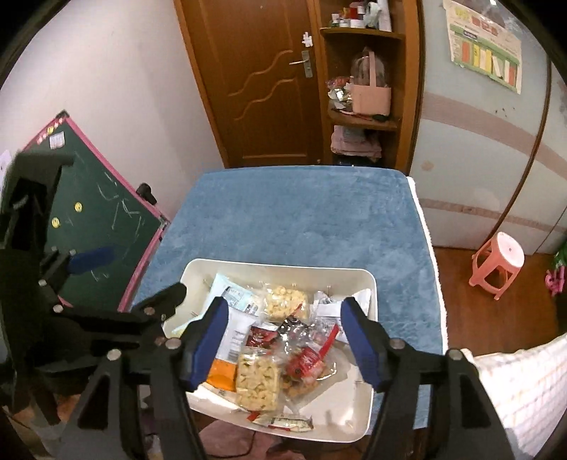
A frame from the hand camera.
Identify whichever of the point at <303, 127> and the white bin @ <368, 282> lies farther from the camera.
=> the point at <303, 127>
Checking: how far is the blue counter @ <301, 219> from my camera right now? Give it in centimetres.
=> 50.7 cm
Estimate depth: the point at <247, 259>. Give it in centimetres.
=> 45.9 cm
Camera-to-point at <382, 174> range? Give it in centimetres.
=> 58.0 cm
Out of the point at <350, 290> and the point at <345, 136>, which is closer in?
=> the point at <350, 290>
